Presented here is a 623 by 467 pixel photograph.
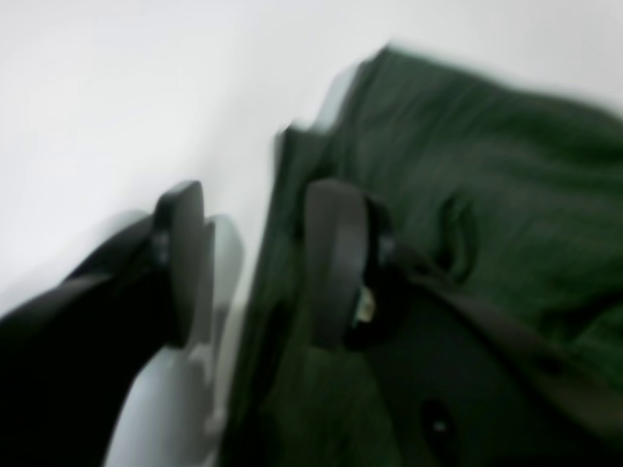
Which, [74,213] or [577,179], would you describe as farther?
[577,179]

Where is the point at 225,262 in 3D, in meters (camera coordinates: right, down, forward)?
(-0.035, 0.012, 0.153)

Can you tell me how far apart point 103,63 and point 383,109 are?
4.20 inches

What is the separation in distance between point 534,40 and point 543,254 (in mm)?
105

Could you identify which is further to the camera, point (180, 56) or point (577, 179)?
point (577, 179)

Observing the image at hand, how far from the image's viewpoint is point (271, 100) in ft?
0.508

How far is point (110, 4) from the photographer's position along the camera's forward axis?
0.132 meters

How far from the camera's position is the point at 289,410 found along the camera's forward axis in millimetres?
148

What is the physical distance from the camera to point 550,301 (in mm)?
191

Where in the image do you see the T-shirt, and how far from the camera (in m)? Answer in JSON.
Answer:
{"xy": [518, 183], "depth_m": 0.182}

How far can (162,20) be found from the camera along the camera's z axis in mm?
138

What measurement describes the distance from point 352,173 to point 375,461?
112 millimetres

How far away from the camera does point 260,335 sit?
153 mm

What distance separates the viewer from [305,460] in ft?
0.493

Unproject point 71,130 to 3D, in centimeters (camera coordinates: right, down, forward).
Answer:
(-8.5, -3.7, 12.9)

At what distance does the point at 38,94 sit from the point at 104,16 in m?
0.037

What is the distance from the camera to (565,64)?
20.8cm
